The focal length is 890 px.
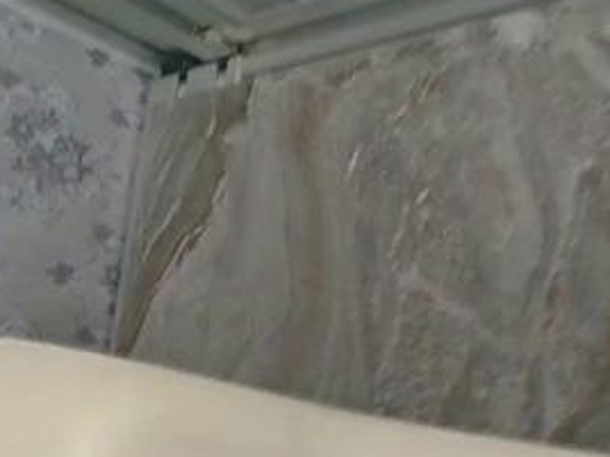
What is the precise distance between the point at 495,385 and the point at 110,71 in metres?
0.280

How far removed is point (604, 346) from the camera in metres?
0.266

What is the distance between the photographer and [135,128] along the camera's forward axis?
0.480 metres

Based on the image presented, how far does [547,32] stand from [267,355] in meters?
0.163

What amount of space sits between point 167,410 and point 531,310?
0.166 metres

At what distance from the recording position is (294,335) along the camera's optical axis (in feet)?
1.150

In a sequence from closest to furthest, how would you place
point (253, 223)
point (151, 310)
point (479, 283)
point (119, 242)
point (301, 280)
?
point (479, 283)
point (301, 280)
point (253, 223)
point (151, 310)
point (119, 242)

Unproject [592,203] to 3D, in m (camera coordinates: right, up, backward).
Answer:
(0.092, 0.008, -0.281)

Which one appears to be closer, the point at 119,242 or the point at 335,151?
the point at 335,151

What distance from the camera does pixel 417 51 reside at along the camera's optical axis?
1.146ft

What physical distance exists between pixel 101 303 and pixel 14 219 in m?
0.062

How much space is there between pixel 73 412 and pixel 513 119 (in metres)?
0.223

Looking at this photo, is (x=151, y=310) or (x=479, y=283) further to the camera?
(x=151, y=310)

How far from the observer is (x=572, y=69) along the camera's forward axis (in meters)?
0.298

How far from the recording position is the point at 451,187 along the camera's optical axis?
319 millimetres

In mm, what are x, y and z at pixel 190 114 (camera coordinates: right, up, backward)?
(-55, 55, -431)

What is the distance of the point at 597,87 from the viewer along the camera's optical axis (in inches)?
11.43

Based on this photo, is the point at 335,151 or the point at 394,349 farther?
the point at 335,151

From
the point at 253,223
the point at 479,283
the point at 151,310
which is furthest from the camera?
the point at 151,310

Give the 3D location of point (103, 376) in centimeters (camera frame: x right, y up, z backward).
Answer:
(-8.4, -6.2, -37.5)

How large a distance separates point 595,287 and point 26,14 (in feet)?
0.997

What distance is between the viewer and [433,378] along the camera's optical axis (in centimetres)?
30.3

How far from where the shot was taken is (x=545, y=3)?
31.5 centimetres
